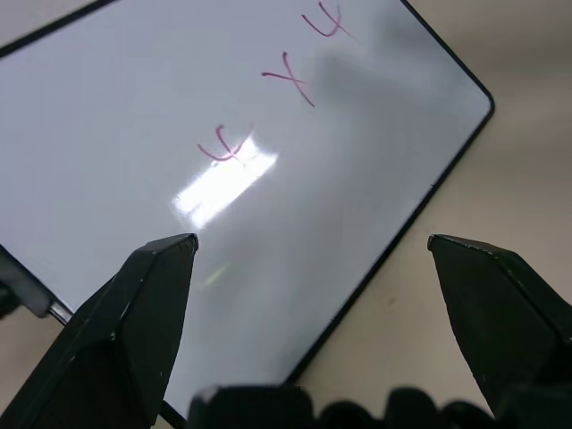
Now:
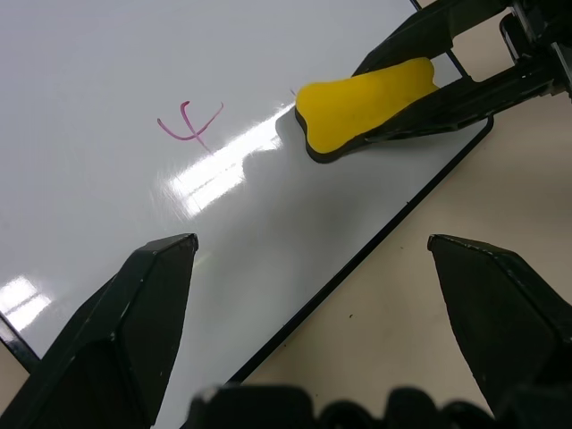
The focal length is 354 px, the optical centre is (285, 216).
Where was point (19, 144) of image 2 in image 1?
[82, 181]
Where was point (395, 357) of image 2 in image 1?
[436, 337]
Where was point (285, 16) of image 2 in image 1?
[295, 36]
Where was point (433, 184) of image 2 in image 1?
[448, 174]
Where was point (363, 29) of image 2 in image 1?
[366, 39]
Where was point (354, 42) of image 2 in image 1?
[359, 52]
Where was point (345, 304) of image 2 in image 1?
[384, 293]
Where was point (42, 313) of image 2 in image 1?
hidden
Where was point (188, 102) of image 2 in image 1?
[222, 125]
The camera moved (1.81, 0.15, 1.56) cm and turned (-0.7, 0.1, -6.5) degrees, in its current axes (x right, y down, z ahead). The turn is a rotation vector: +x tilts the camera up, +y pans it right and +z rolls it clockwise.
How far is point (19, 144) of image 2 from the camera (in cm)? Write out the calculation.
Match in image 1: (82, 181)
Lens distortion: too large to triangulate
Depth ≈ 13.7 cm
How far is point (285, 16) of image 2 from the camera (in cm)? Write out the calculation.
Match in image 1: (295, 36)
Lens distortion: small
Corrected for the turn = (295, 36) rotated by (0.7, -0.1, 6.5) degrees = (315, 33)
Parallax in x = 315 − 285 = 30 px
Pixels from centre = 315 − 285 = 30 px
Depth = (focal length × move right − pixels from centre × move ahead) ÷ parallax = (354 × 1.81 − 30 × 1.56) ÷ 30 = (640.74 − 46.8) ÷ 30 = 593.94 ÷ 30 = 19.8 cm
